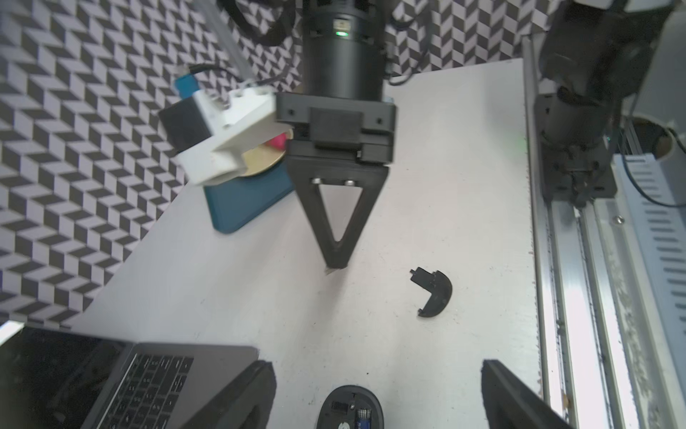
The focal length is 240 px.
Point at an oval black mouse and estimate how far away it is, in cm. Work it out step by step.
Position in the image: (350, 407)
Opposite edges: (321, 407), (381, 407)
Apparent size = 381 − 321 = 60 px
True size ≈ 5.5 cm
Depth = focal length × true size / apparent size = 240 × 5.5 / 60 = 22.0 cm
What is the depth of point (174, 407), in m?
0.274
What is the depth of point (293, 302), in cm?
30.7
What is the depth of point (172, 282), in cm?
39.3
